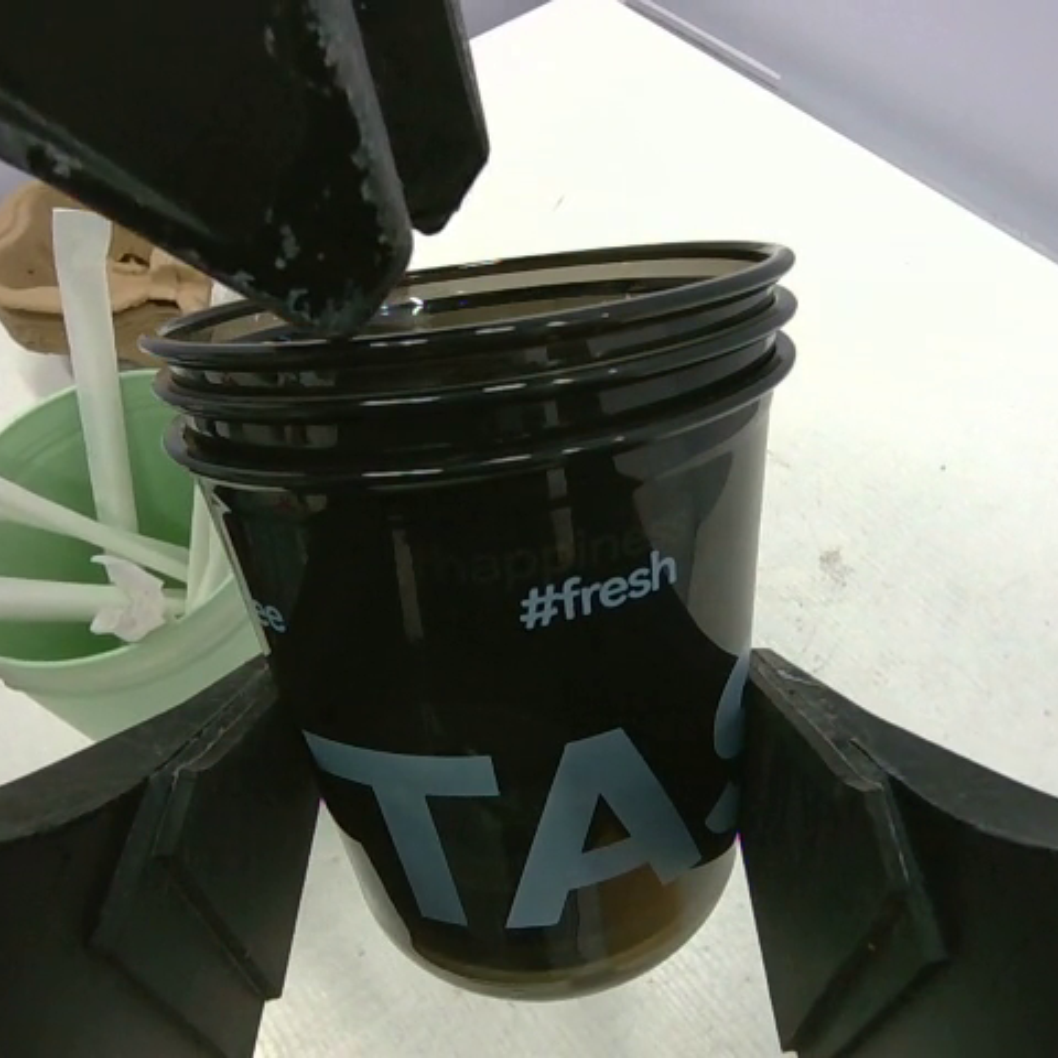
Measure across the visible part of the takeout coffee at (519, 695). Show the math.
Real size ≈ 12.4 cm
Opposite edges: (466, 264), (557, 995)
Size in the image = sqrt((557 - 466)^2 + (995 - 264)^2) = 737 px
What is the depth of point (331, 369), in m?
0.089
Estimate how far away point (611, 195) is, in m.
0.559
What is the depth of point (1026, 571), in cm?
40.5
